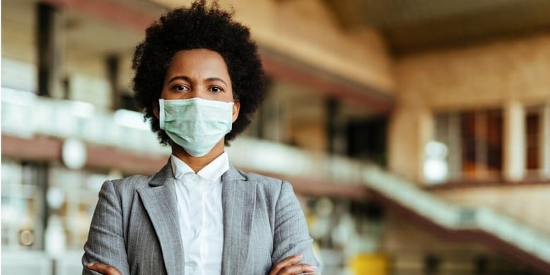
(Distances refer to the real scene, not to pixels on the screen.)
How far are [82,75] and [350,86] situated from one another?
10.1 m

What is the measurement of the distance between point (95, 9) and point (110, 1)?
0.60 meters

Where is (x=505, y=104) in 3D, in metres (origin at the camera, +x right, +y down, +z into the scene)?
(8.83, -1.27, 25.69)

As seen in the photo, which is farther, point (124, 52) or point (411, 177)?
point (411, 177)

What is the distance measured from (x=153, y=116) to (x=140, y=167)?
14.8 meters

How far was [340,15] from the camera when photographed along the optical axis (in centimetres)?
2489

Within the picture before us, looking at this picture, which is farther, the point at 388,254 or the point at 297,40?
the point at 388,254

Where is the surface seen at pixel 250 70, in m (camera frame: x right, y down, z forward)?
(-0.09, -0.25, 2.52)

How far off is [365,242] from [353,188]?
11.8ft

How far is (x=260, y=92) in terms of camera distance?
2.59 m

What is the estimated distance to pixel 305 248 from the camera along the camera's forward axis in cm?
221

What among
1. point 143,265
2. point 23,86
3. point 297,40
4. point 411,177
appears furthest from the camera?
point 411,177

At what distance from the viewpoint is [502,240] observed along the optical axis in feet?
72.3

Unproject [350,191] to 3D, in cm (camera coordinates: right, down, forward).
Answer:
(291, 209, 2566)

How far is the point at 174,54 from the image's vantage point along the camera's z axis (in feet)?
7.77

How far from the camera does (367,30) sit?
27109 mm

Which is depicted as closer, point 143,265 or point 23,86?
point 143,265

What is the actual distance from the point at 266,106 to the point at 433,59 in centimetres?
715

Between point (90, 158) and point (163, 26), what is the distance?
43.4 ft

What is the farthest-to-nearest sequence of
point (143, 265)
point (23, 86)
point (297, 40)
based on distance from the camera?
point (297, 40)
point (23, 86)
point (143, 265)

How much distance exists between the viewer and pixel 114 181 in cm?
221

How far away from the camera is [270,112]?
26.2 metres

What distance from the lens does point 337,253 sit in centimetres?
2502
